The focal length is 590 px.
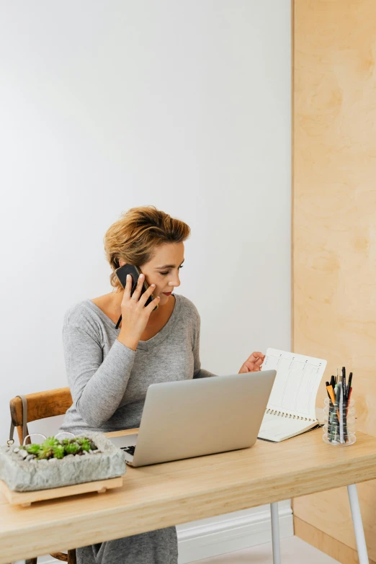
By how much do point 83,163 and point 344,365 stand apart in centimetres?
122

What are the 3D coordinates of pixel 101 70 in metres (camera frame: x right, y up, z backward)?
(-0.31, 0.76, -2.12)

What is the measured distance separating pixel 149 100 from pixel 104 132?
0.74ft

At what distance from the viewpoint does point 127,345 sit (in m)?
1.46

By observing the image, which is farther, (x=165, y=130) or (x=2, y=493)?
(x=165, y=130)

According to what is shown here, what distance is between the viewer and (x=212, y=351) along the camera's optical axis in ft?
7.82

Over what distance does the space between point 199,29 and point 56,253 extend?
3.43ft

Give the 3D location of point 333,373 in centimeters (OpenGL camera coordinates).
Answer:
(57, -36, -231)

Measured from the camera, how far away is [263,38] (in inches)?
95.6

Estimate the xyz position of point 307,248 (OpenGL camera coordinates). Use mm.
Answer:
(490, 138, -2404)

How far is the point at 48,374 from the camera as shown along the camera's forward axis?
2.07m

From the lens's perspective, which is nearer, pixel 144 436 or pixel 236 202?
pixel 144 436

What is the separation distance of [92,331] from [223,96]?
48.4 inches

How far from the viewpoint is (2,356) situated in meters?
1.99

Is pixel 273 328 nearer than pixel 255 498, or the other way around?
pixel 255 498

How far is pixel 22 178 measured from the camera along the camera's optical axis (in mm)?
2006

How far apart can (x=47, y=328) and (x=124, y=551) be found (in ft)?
2.94

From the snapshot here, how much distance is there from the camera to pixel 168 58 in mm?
2242

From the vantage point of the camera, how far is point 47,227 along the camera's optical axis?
6.73 ft

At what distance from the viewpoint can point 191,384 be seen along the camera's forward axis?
1171mm

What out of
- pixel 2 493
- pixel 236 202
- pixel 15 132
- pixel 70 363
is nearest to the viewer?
pixel 2 493

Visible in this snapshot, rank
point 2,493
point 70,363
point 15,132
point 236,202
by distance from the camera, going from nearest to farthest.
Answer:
point 2,493 < point 70,363 < point 15,132 < point 236,202

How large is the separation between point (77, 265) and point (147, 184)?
1.35 ft
